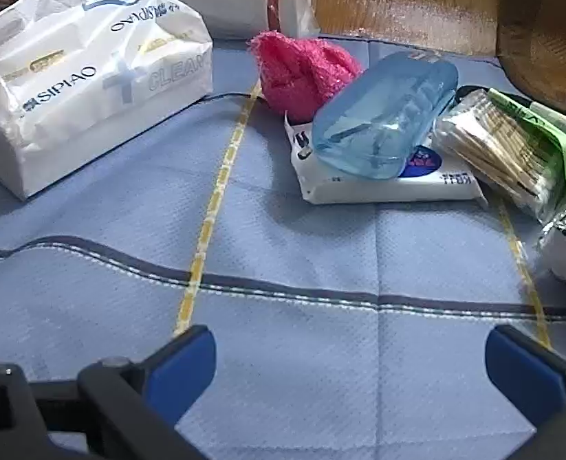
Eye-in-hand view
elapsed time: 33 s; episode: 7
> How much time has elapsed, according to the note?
33 s
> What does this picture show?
An open gripper with blue pads faces a blue cloth holding a white tissue pack, a pink cloth, a translucent blue case, a white packet and a clear bag of thin sticks.
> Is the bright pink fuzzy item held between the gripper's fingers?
No, it's lying on the cloth.
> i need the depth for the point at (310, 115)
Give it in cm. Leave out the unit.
30.9
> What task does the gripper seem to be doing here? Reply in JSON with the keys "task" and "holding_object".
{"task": "reaching toward household items on a cloth-covered surface, perhaps to pick one up", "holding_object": false}
